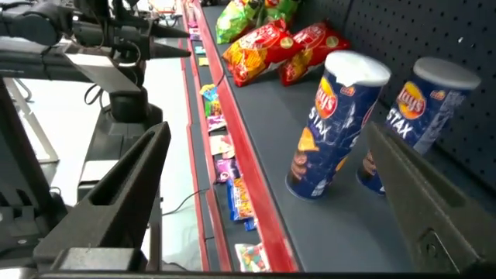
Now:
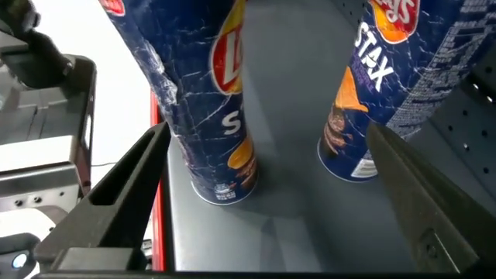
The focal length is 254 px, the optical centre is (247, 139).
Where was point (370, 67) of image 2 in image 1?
[398, 128]
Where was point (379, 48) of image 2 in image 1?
[402, 120]
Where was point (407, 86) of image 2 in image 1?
[419, 135]
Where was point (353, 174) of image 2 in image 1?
[381, 189]
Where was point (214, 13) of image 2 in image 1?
[374, 99]
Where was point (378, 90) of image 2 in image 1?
[404, 137]
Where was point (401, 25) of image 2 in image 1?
[415, 112]
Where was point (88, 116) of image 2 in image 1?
hidden
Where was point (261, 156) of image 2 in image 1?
hidden
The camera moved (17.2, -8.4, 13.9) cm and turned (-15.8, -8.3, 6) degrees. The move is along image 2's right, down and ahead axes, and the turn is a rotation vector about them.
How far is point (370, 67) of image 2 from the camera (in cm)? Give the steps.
Match in image 1: (398, 128)
Lens distortion: small
Without the rotation = (398, 128) rotated by (15.8, 8.3, -6) degrees = (459, 28)
Parallax in x = 459 - 370 = 89 px
Pixels from centre = 459 - 247 = 212 px
Depth = (focal length · move right - pixels from centre · move ahead) / parallax = (254 · 17.2 - 212 · 13.9) / 89 = (4368.8 - 2946.8) / 89 = 1422 / 89 = 16.0 cm
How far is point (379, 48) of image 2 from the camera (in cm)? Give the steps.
Match in image 1: (402, 120)
Lens distortion: small
Without the rotation = (402, 120) rotated by (15.8, 8.3, -6) degrees = (465, 17)
Parallax in x = 465 - 379 = 86 px
Pixels from centre = 465 - 247 = 218 px
Depth = (focal length · move right - pixels from centre · move ahead) / parallax = (254 · 17.2 - 218 · 13.9) / 86 = (4368.8 - 3030.2) / 86 = 1338.6 / 86 = 15.6 cm
